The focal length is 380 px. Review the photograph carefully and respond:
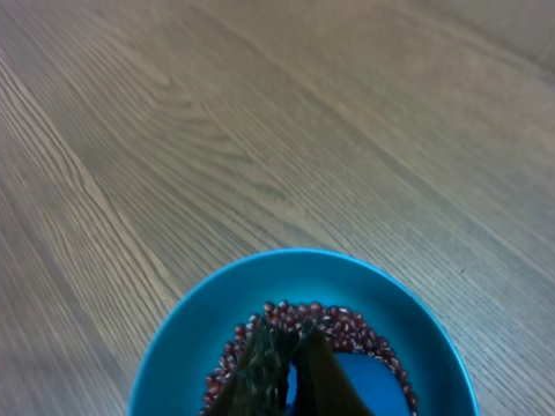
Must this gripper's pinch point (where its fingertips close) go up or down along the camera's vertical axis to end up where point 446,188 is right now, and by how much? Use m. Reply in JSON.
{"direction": "up", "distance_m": 0.050}

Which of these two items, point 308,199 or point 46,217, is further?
point 46,217

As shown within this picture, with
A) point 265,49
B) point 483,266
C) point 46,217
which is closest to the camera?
point 483,266

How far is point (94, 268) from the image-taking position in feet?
1.105

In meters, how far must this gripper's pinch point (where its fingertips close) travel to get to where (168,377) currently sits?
0.148

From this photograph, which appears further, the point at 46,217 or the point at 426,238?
the point at 46,217

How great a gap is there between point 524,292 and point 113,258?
0.334m

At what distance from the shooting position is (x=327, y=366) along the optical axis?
0.068 meters

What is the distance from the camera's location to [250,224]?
325 millimetres

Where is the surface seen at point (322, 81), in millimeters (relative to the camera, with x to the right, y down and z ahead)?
(44, -125, 366)

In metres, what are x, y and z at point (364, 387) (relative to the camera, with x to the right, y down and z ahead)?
(0.048, 0.099, 0.203)

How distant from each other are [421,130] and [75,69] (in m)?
0.380

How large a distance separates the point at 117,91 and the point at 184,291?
0.770 feet

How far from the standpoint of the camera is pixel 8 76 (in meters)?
0.447

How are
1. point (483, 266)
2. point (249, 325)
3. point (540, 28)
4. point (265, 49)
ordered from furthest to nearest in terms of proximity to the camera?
1. point (265, 49)
2. point (540, 28)
3. point (483, 266)
4. point (249, 325)

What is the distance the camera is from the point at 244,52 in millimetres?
397

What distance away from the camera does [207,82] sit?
1.282 feet

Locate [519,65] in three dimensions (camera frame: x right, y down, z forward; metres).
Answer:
(0.226, -0.133, 0.333)

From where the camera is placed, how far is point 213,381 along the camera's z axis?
9.35 inches

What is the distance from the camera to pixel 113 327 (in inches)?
12.34

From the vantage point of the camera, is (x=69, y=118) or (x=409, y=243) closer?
(x=409, y=243)

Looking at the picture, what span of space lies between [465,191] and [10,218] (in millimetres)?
418

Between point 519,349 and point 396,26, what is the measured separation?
0.315m

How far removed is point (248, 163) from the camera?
13.65 inches

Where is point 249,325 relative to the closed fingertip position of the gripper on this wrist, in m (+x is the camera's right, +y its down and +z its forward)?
(-0.023, 0.043, 0.154)

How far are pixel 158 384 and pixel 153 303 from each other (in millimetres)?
116

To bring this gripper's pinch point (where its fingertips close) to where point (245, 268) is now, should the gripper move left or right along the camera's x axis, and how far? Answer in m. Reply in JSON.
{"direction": "left", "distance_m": 0.022}
